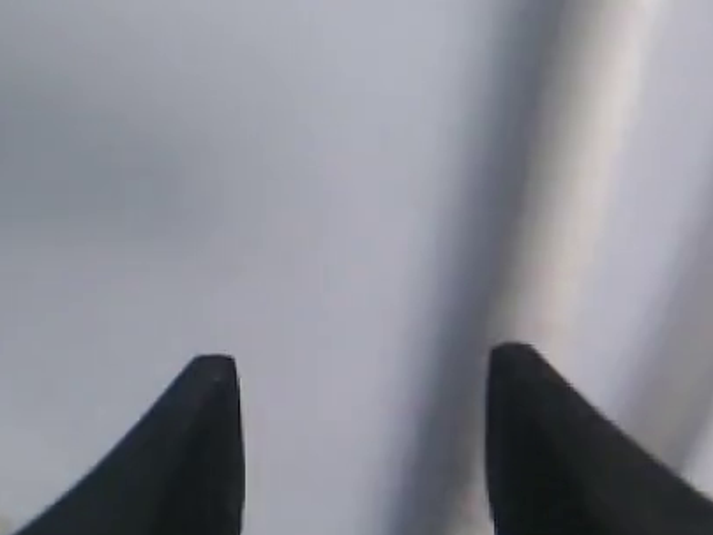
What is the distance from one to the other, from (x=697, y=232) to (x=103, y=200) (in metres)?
0.120

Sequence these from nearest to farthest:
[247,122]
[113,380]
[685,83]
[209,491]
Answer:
[209,491]
[685,83]
[247,122]
[113,380]

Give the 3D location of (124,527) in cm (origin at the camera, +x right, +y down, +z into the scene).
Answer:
(-2.0, 2.3, 7.9)

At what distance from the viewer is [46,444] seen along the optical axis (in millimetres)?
218

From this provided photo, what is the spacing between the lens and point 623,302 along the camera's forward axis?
6.56 inches

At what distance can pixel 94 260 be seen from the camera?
0.193 meters

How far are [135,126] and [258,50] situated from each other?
0.107 feet

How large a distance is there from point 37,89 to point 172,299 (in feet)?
0.174

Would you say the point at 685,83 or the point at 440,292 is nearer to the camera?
the point at 685,83

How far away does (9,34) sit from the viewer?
0.574ft

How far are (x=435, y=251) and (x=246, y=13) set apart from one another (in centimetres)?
5.9

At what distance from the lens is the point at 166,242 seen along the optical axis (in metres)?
0.187

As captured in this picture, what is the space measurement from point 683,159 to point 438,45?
0.048m

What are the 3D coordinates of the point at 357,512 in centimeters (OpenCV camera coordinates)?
(0.0, 5.4, 20.3)

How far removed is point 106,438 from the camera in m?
0.212

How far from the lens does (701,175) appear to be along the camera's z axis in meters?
0.154

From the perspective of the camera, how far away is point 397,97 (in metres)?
0.161

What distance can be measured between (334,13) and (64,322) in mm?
98

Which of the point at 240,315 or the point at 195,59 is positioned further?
the point at 240,315

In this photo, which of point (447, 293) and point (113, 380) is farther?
point (113, 380)

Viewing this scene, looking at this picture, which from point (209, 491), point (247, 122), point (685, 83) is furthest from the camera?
point (247, 122)

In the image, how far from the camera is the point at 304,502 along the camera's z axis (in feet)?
0.673

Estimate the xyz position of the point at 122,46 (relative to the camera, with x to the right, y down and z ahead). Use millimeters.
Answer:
(-47, -44, 170)
